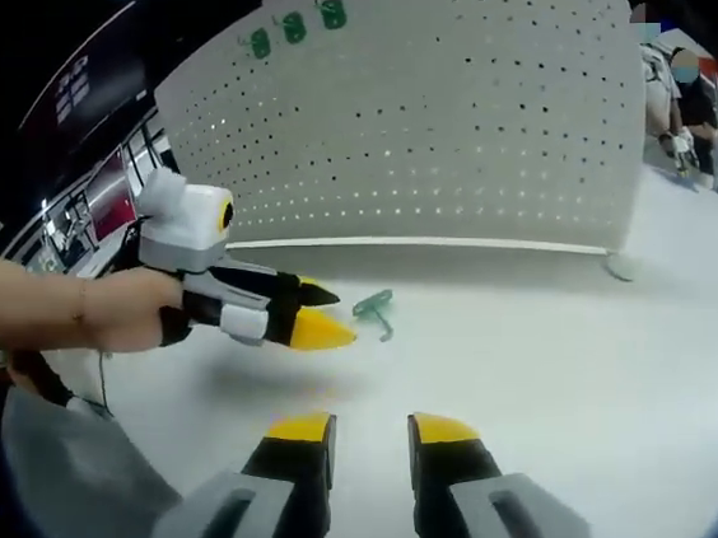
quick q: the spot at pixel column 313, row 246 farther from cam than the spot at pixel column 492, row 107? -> yes
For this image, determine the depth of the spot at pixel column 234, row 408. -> 8.1in
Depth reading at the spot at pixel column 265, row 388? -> 8.6in
